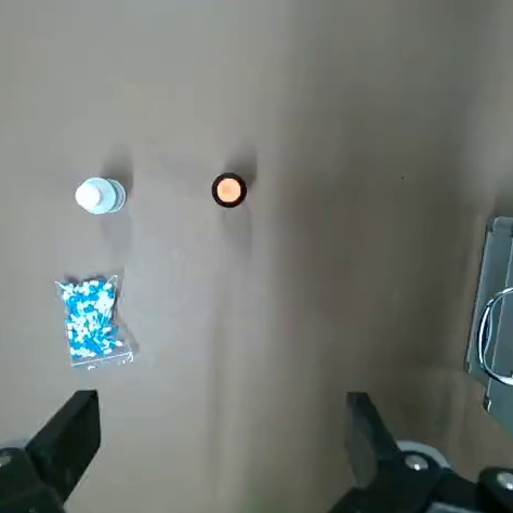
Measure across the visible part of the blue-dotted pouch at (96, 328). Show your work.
Real span ≈ 12.8 cm
Opposite edges: (88, 279), (102, 361)
Apparent span = √((102 − 88)² + (361 − 279)²) = 83 px
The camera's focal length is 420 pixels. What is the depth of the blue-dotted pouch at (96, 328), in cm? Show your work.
Distance = focal length × real span ÷ apparent span = 420 × 12.8 ÷ 83 = 64.8 cm
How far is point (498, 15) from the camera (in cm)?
58.0
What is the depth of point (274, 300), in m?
0.631
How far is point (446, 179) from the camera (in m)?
0.613
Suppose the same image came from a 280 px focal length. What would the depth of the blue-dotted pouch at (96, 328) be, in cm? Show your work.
Distance = focal length × real span ÷ apparent span = 280 × 12.8 ÷ 83 = 43.2 cm
